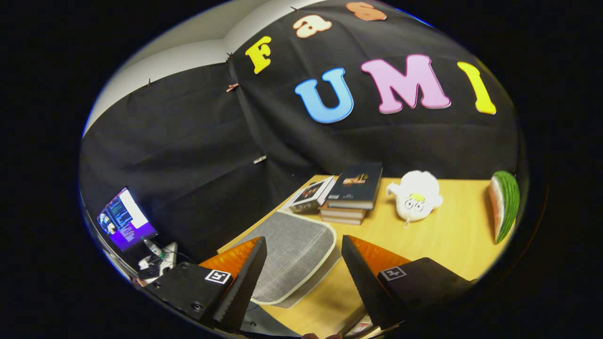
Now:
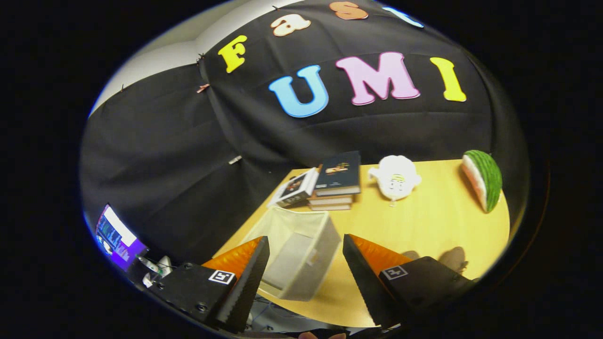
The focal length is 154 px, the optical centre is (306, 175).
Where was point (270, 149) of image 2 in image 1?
[295, 153]
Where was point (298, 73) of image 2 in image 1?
[323, 76]
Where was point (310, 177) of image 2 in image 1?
[326, 186]
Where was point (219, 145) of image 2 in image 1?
[245, 143]
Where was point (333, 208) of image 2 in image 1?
[343, 222]
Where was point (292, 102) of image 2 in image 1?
[317, 107]
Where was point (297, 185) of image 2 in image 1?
[312, 192]
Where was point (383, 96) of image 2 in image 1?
[412, 104]
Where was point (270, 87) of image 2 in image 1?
[296, 90]
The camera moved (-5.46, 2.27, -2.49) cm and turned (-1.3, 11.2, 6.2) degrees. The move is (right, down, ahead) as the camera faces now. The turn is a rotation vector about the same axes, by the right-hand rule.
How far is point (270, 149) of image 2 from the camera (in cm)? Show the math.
In image 1: (295, 153)
Lens distortion: small
Without the rotation = (295, 153) rotated by (1.3, -11.2, -6.2) degrees = (261, 152)
Shift in x = 261 - 270 = -9 px, too small to triangulate
Depth ≈ 106.3 cm
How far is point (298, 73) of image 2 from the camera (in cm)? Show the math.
In image 1: (323, 76)
Lens distortion: too large to triangulate
Depth ≈ 66.1 cm
